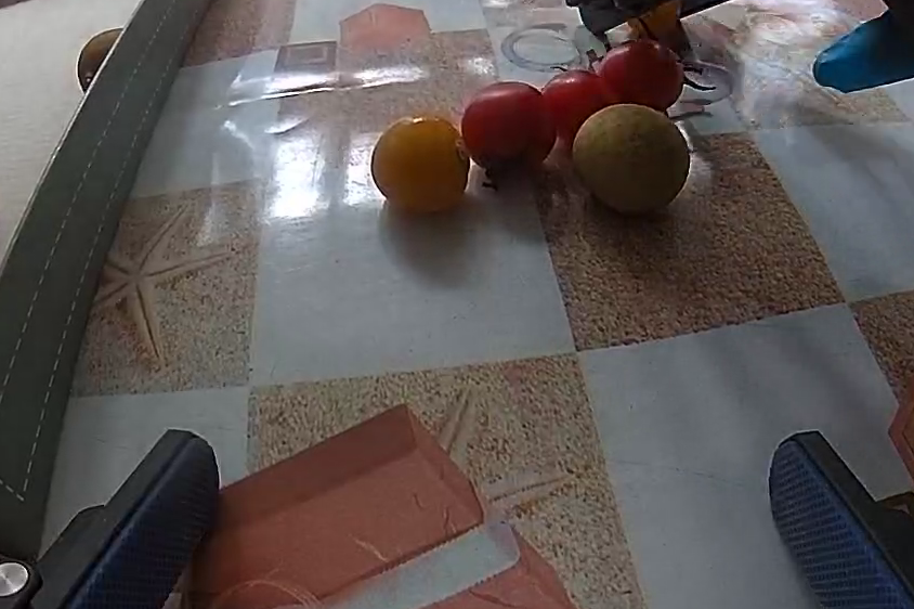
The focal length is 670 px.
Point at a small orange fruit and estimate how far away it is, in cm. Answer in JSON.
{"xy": [421, 157], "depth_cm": 14.6}
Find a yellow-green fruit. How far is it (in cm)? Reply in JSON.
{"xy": [632, 157], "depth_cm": 14.4}
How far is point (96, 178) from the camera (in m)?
0.140
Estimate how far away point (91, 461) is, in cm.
11.2
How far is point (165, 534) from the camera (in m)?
0.087
